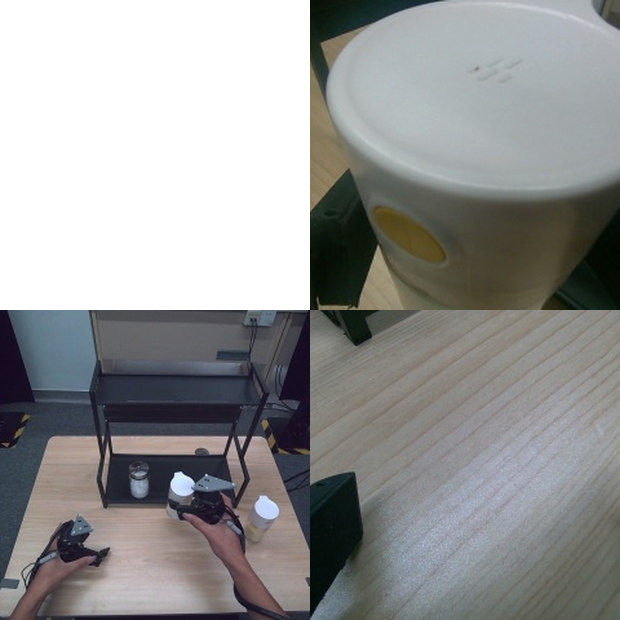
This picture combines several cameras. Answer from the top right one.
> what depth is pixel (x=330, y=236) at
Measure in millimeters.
Around 64mm.
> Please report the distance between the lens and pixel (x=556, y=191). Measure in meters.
Around 0.041m.
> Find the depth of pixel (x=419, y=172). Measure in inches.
Around 1.6in.
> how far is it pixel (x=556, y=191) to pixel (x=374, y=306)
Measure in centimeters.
Around 15.6cm.
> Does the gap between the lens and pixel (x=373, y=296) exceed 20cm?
No.
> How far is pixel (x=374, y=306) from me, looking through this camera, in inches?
Around 6.4in.
